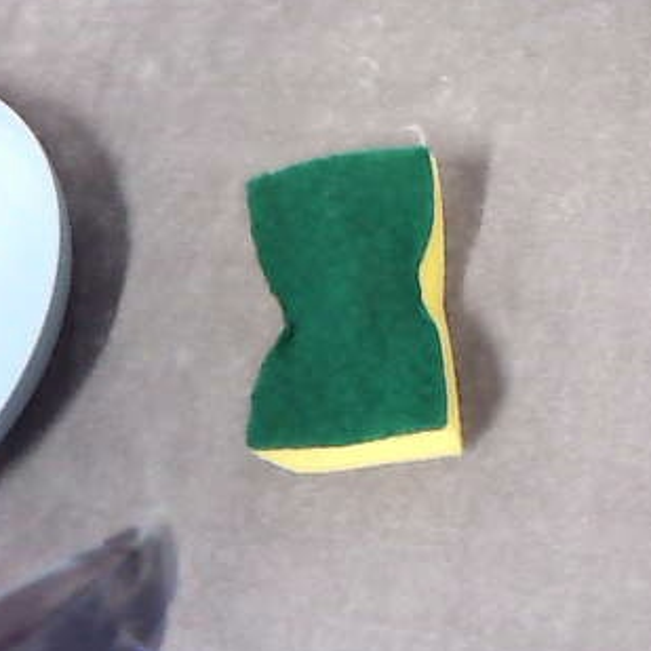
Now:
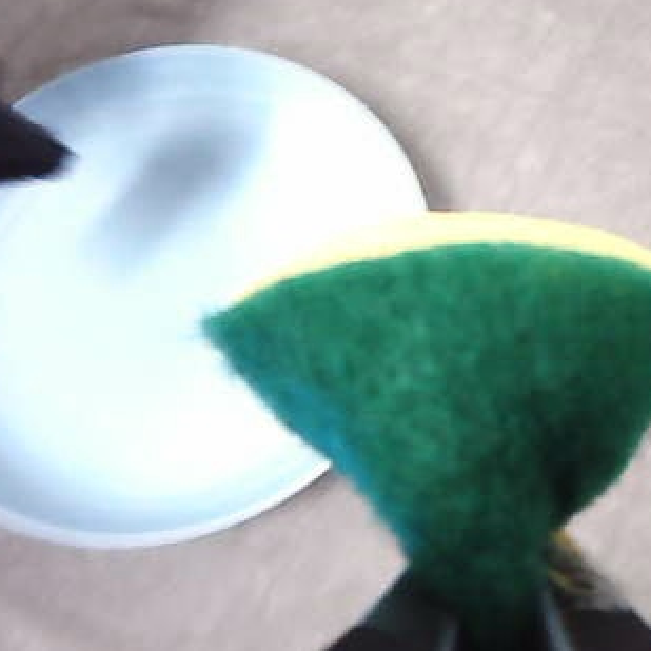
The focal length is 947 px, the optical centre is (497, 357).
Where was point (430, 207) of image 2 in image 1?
[70, 147]
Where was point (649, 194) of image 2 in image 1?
[260, 56]
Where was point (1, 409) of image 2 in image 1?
out of view
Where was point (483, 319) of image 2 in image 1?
moved
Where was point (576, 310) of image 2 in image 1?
moved
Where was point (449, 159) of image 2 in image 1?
[78, 97]
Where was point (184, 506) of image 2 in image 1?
out of view
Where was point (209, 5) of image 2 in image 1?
out of view
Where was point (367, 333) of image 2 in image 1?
moved
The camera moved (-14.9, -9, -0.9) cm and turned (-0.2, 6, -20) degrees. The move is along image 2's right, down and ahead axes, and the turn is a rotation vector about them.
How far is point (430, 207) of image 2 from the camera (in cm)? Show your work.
Same point in image 1: (70, 147)
Lens distortion: small
Corrected for the turn = (70, 147) rotated by (0.2, -6, 20) degrees = (52, -25)
Shift in x = 52 - 430 = -378 px
Pixels from centre = 52 - 497 = -445 px
Depth = (focal length * move right - pixels from centre * move ahead) / shift = (947 * (-14.9) - (-445) * (-0.9)) / (-378) = (-14110.3 - 400.5) / (-378) = -14510.8 / (-378) = 38.4 cm
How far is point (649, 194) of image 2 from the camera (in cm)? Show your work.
Same point in image 1: (260, 56)
Lens distortion: small
Corrected for the turn = (260, 56) rotated by (0.2, -6, 20) degrees = (276, -38)
Shift in x = 276 - 649 = -373 px
Pixels from centre = 276 - 497 = -221 px
Depth = (focal length * move right - pixels from centre * move ahead) / shift = (947 * (-14.9) - (-221) * (-0.9)) / (-373) = (-14110.3 - 198.9) / (-373) = -14309.2 / (-373) = 38.4 cm
